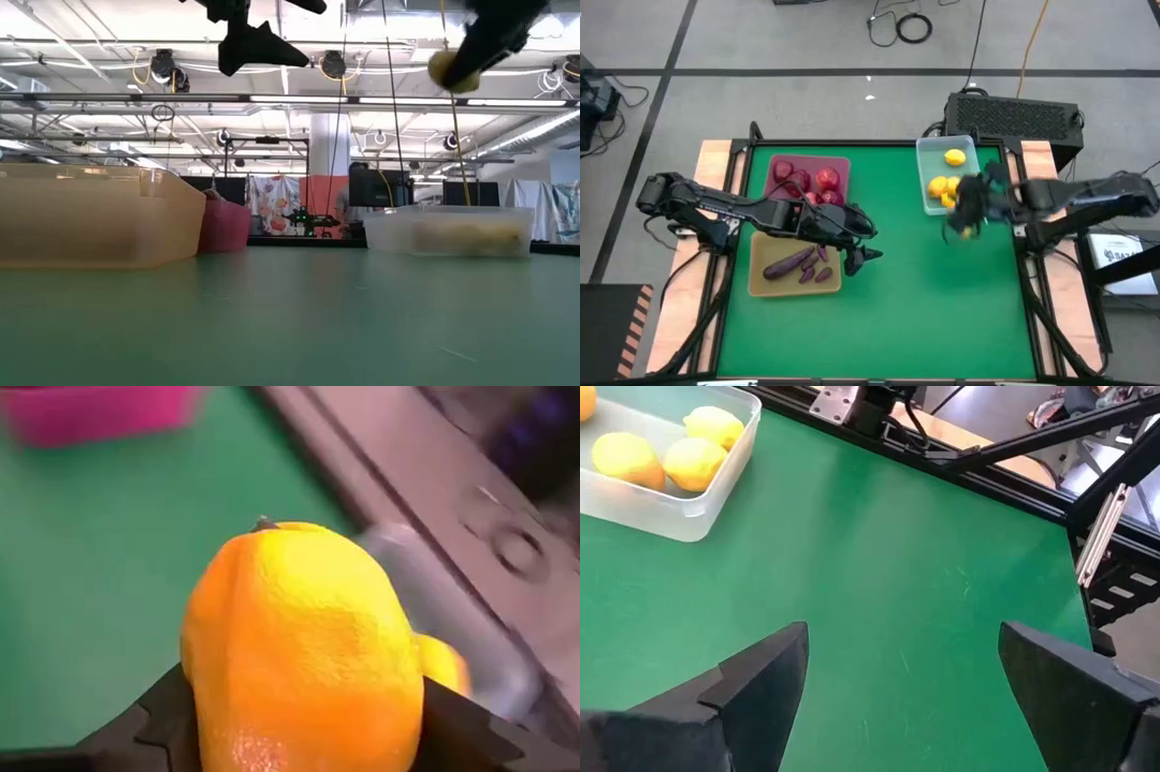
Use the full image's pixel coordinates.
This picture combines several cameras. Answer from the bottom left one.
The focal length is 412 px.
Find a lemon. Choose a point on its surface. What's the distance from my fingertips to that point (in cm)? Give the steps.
Where the fingertips would meet: pixel (309, 672), depth ≈ 10.9 cm
Lemon: pixel (299, 670), depth ≈ 7.5 cm
Forward = object depth - fingertip depth = 7.5 - 10.9 = -3.4 cm
Right of the fingertips ≈ -0.5 cm
Down from the fingertips ≈ -0.6 cm
Straight-line distance = √(forward² + right² + down²) = √((-3.4)² + (-0.5)² + (-0.6)²) = 3.5 cm
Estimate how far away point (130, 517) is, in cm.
37.2
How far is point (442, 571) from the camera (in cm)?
39.5
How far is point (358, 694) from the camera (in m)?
0.074
